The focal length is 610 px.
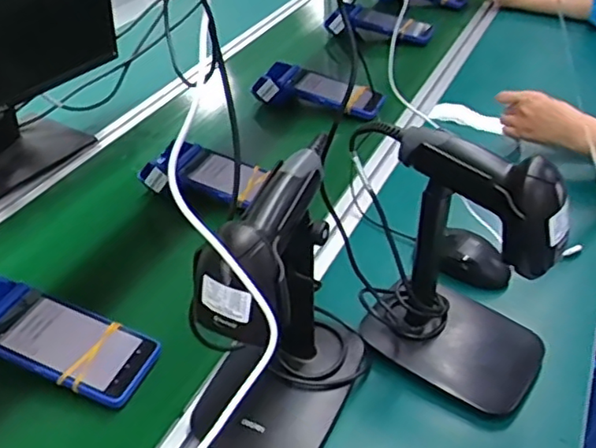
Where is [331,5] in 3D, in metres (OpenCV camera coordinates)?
(0.100, -0.654, 1.810)

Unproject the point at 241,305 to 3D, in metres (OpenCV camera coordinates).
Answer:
(-0.039, 0.056, 0.416)

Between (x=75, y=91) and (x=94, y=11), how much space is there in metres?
0.135

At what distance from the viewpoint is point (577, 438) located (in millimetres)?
540

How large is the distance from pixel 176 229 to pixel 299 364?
0.364 m

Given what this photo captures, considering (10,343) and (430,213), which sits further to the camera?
(10,343)

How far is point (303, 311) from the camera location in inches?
23.24

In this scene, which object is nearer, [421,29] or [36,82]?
[36,82]

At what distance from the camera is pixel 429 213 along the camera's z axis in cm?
54.5

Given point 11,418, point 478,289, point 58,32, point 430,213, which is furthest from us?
point 58,32

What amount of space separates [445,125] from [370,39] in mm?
483

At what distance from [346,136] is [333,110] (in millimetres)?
52

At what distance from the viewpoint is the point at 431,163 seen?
508 millimetres

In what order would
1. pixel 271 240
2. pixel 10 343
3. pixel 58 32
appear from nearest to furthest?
pixel 271 240 → pixel 10 343 → pixel 58 32

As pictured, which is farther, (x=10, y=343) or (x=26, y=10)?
(x=26, y=10)

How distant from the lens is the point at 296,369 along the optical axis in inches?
22.69

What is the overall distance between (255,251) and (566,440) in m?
0.346

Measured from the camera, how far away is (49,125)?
1.015 metres

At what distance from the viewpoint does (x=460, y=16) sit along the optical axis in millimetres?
1420

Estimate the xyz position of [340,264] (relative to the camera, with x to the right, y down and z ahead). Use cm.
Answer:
(4.3, 4.2, 62.2)

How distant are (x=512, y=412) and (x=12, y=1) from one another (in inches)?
36.94

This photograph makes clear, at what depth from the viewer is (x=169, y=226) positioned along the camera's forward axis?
2.891 feet

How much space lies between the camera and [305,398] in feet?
1.831
